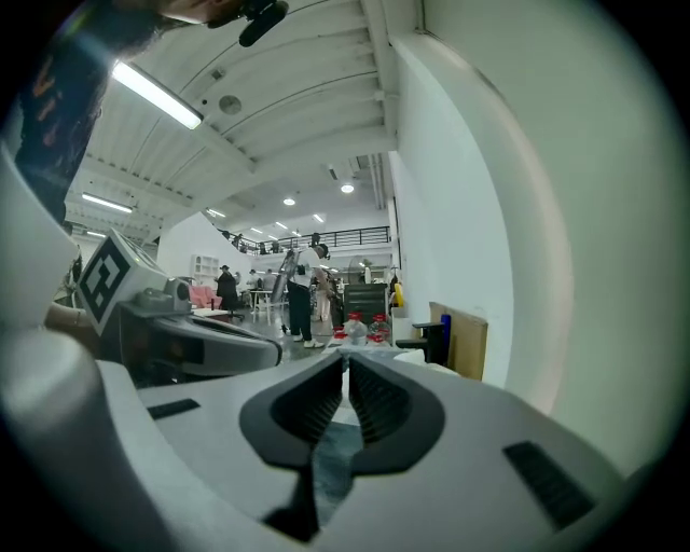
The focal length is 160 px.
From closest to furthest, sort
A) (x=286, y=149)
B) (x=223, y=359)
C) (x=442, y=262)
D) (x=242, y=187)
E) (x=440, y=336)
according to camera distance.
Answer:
(x=223, y=359), (x=440, y=336), (x=442, y=262), (x=286, y=149), (x=242, y=187)

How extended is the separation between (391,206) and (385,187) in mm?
866

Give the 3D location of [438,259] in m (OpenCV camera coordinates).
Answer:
(0.461, -0.074, 0.744)

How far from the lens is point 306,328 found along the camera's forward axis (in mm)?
2286

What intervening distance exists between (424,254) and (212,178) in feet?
10.707

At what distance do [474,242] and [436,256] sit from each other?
0.421 meters

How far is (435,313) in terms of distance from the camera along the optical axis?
755 millimetres

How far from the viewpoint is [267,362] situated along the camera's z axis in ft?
0.408

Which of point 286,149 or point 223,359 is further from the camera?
point 286,149

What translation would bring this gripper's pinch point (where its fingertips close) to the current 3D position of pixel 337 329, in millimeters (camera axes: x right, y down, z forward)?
(-60, 445, 1318)

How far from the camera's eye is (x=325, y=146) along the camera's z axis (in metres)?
1.632

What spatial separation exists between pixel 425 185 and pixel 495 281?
768 millimetres

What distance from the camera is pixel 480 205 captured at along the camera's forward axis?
317mm

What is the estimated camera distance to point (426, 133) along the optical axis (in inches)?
23.48

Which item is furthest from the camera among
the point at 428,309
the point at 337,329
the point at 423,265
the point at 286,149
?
the point at 286,149

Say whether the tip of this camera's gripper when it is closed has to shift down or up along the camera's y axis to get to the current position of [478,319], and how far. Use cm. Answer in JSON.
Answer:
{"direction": "down", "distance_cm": 6.3}

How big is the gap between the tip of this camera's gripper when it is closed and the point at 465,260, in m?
0.526

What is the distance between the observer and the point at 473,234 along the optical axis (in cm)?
37.6

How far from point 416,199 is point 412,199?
0.187m

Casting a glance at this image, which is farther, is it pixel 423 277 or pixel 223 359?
pixel 423 277

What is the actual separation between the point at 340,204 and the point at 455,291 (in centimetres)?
716.6

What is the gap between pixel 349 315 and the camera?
1.635 metres

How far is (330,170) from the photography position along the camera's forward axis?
15.700 feet

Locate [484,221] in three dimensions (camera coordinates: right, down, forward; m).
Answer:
(0.331, -0.125, 0.308)

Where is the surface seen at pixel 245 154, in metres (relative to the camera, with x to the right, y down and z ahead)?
(-1.371, -1.638, 1.726)

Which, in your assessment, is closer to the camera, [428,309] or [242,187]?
[428,309]

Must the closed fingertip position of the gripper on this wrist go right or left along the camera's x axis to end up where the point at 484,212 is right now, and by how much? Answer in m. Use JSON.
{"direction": "right", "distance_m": 0.335}
